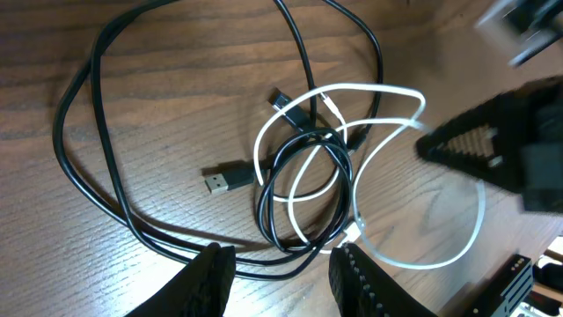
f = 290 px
In the real scene, the spot at pixel (193, 100) and the spot at pixel (405, 286) are separated by 317 millimetres, point to point.
Comparing the spot at pixel (413, 106) with the spot at pixel (233, 197), the object at greater depth is the spot at pixel (413, 106).
The straight-line distance between the spot at pixel (413, 106) and the spot at pixel (233, 197) is 216 millimetres.
Comparing the spot at pixel (305, 110) with the spot at pixel (405, 286), the nearer to the camera is the spot at pixel (305, 110).
Of the pair the spot at pixel (193, 100) and the spot at pixel (300, 17), the one farther out is the spot at pixel (300, 17).
